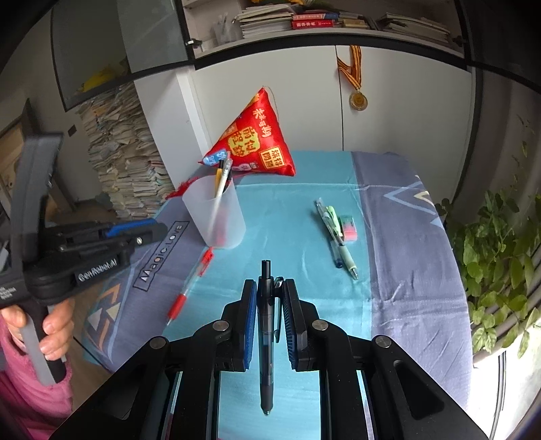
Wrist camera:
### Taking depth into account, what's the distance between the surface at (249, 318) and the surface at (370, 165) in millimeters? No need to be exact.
Straight line: 460 mm.

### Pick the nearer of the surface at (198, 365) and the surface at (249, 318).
Should be the surface at (198, 365).

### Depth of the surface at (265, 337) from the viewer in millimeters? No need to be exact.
Estimated at 110 mm.

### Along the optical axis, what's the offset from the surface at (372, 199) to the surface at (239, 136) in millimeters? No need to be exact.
Looks like 57 mm.

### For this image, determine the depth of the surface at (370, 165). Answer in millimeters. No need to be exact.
Looks like 426 mm.

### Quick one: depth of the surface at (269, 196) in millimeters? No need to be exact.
Around 397 mm.

